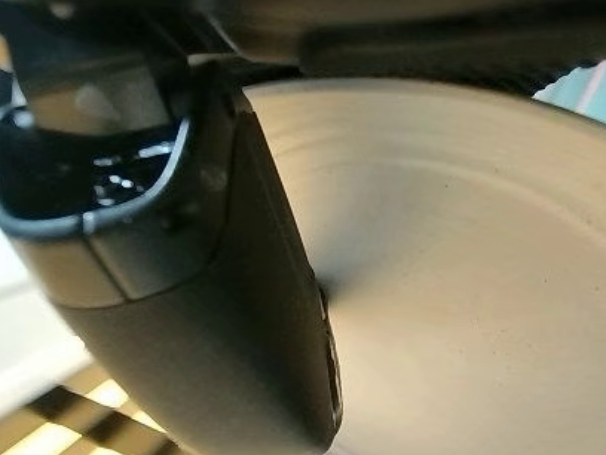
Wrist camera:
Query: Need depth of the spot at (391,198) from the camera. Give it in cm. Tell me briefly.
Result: Close to 11.0 cm.
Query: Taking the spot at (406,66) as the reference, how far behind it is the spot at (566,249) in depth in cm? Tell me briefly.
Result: 3.8 cm behind.
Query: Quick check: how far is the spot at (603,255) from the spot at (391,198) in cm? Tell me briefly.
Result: 5.0 cm
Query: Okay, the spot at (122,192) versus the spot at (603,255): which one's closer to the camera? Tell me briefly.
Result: The spot at (122,192) is closer.
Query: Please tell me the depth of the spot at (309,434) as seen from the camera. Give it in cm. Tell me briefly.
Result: Maybe 7.7 cm.
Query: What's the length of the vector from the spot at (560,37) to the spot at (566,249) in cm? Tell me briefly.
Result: The distance is about 6.3 cm.
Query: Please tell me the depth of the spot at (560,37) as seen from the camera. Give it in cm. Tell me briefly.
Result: Roughly 5.1 cm.
